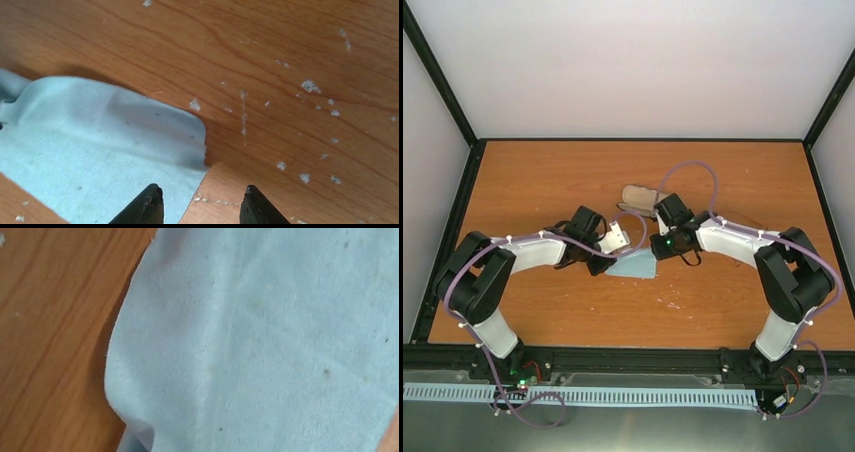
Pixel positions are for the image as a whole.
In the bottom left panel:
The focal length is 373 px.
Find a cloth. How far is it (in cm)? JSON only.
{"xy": [283, 351], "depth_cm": 11.4}
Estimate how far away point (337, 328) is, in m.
0.12
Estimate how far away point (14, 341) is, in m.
0.11
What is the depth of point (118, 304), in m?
0.12
